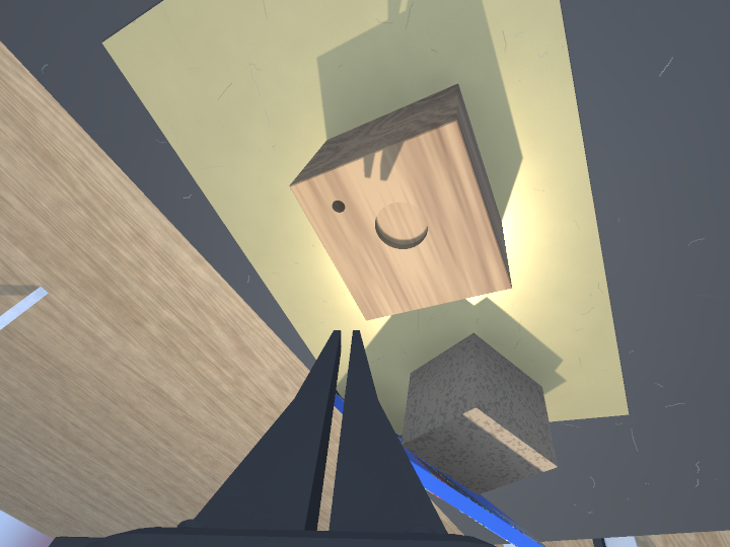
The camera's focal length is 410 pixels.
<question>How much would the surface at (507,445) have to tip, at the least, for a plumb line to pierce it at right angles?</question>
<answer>0°.</answer>
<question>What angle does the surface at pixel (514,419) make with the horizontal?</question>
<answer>90°.</answer>
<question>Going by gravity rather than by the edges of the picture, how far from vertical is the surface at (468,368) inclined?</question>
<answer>0°.</answer>
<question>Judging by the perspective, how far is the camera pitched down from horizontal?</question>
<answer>53°.</answer>
